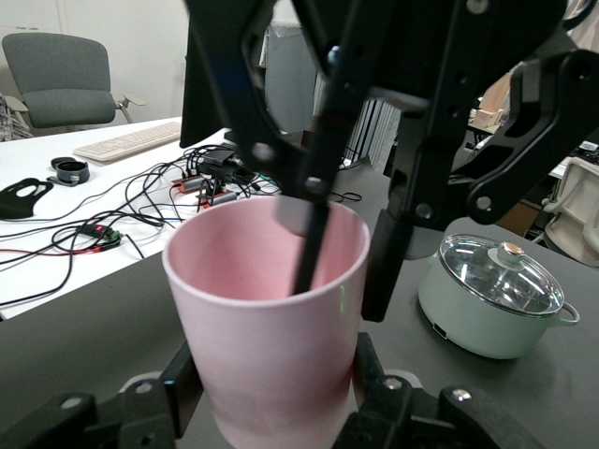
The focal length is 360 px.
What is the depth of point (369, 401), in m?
0.103
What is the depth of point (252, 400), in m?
0.112
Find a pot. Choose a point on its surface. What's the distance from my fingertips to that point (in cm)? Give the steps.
Where the fingertips would meet: at (279, 365), depth ≈ 16.4 cm
Pot: at (489, 299), depth ≈ 62.3 cm
Forward = object depth - fingertip depth = 62.3 - 16.4 = 45.9 cm
Right of the fingertips ≈ 33.4 cm
Down from the fingertips ≈ 6.1 cm
Distance = √(forward² + right² + down²) = √(45.9² + 33.4² + 6.1²) = 57.1 cm
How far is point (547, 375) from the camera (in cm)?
68.5
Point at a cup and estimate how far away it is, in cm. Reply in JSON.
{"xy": [273, 350], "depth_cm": 9.9}
